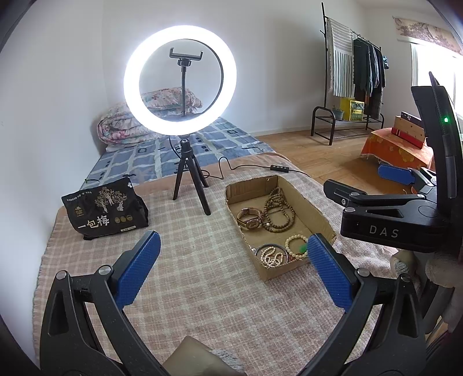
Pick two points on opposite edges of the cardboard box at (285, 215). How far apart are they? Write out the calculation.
Actual span ≈ 17.9 cm
Edge pixels: (242, 235), (312, 204)
Span in pixels = sqrt((312 - 242)^2 + (235 - 204)^2) = 77 px
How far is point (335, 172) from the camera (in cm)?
123.8
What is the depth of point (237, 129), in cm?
118.9
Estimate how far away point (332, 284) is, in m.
0.07
